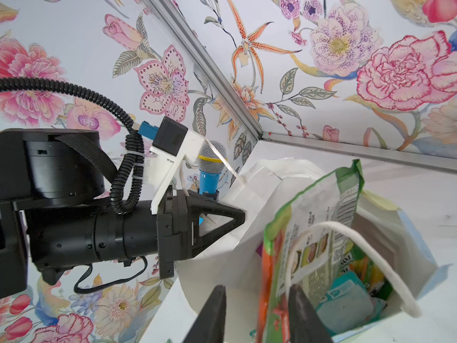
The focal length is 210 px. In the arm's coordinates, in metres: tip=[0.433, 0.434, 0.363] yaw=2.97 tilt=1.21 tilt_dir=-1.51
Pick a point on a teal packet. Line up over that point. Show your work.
Teal packet: at (345, 303)
Going straight down, the gripper lands at: (366, 338)
Offset right in the image ≈ 0.006 m, after correcting for the viewing angle (in raw pixels, the point is left of the landing spot)
Offset up in the image ≈ 0.024 m
Image right, in the arm's axes = (cos(yaw), sin(yaw)) = (cos(2.97), sin(2.97)) = (-0.985, 0.171)
Image up, in the arm's axes = (-sin(yaw), cos(yaw)) = (-0.171, -0.985)
Move = offset right × image right + offset up × image up = 0.006 × (-0.985, 0.171) + 0.024 × (-0.171, -0.985) = (-0.010, -0.023) m
New position = tip + move = (0.433, 0.434) + (-0.010, -0.023) = (0.423, 0.411) m
Distance to move = √((-0.010)² + (-0.023)²) = 0.025 m
Lined up already (within 0.02 m)? 0.025 ≥ 0.02, so no
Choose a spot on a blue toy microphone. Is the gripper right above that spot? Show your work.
Blue toy microphone: at (210, 168)
Going straight down, the gripper lands at: (366, 338)
Offset right in the image ≈ -0.141 m
Offset up in the image ≈ 0.209 m
Image right, in the arm's axes = (cos(yaw), sin(yaw)) = (cos(2.97), sin(2.97)) = (-0.985, 0.171)
Image up, in the arm's axes = (-sin(yaw), cos(yaw)) = (-0.171, -0.985)
Move = offset right × image right + offset up × image up = -0.141 × (-0.985, 0.171) + 0.209 × (-0.171, -0.985) = (0.103, -0.230) m
New position = tip + move = (0.433, 0.434) + (0.103, -0.230) = (0.536, 0.204) m
Distance to move = √(0.103² + (-0.230)²) = 0.252 m
Lined up (within 0.02 m)? 0.252 ≥ 0.02, so no
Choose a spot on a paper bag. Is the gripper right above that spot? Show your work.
Paper bag: at (267, 190)
Going straight down, the gripper lands at: (366, 338)
Offset right in the image ≈ -0.046 m
Offset up in the image ≈ 0.142 m
Image right, in the arm's axes = (cos(yaw), sin(yaw)) = (cos(2.97), sin(2.97)) = (-0.985, 0.171)
Image up, in the arm's axes = (-sin(yaw), cos(yaw)) = (-0.171, -0.985)
Move = offset right × image right + offset up × image up = -0.046 × (-0.985, 0.171) + 0.142 × (-0.171, -0.985) = (0.021, -0.148) m
New position = tip + move = (0.433, 0.434) + (0.021, -0.148) = (0.454, 0.286) m
Distance to move = √(0.021² + (-0.148)²) = 0.149 m
Lined up (within 0.02 m)? 0.149 ≥ 0.02, so no
